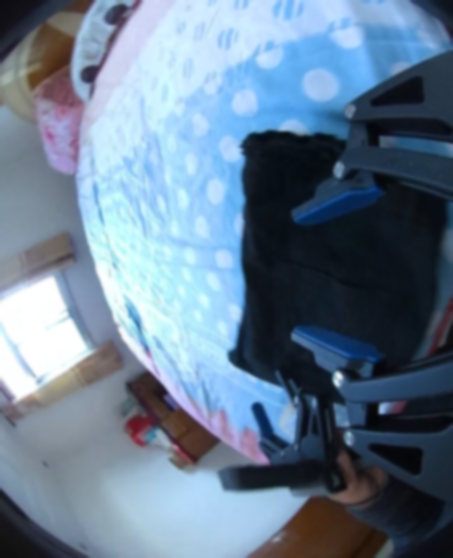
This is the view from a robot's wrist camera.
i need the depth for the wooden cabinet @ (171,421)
166.0 cm
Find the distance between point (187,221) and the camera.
30.5 cm
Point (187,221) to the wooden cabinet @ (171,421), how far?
209.6 cm
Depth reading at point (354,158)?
6.0 cm
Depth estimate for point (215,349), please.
41.3 cm
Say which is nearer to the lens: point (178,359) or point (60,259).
point (178,359)
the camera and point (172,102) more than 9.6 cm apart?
yes
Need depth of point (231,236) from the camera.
25.7 cm
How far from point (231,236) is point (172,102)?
21.8 cm
